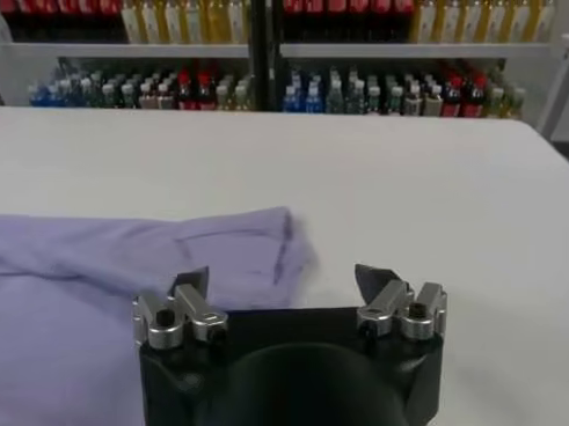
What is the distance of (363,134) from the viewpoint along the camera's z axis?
1.774 feet

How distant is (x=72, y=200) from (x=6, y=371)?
20.6cm

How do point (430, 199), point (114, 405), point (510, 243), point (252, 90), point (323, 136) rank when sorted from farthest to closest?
point (252, 90)
point (323, 136)
point (430, 199)
point (510, 243)
point (114, 405)

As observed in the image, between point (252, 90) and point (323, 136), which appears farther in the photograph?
point (252, 90)

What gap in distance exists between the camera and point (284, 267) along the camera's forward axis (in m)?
0.326

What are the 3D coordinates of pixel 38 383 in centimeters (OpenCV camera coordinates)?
(-15.8, 11.0, 24.7)

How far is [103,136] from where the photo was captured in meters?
0.554

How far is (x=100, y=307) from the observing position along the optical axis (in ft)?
0.976

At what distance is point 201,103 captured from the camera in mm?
1434

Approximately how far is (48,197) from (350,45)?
42.92 inches

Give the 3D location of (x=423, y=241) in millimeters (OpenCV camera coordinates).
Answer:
(129, 26, 354)

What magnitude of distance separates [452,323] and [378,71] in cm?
142.4

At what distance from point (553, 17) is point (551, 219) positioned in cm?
119.5

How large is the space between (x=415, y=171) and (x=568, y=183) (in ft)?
0.559

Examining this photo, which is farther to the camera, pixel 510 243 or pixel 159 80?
pixel 159 80

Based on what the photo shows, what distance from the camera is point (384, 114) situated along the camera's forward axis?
141.0 cm

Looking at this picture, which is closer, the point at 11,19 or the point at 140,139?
the point at 140,139

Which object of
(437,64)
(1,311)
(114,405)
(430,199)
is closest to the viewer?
(114,405)

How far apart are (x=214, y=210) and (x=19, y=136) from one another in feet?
1.199

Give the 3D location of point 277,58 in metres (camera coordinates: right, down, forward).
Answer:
(-0.023, -0.522, 1.304)

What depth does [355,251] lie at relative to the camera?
34.4 cm

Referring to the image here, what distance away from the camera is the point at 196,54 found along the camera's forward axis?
1331mm

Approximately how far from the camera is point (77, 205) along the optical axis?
1.352 feet
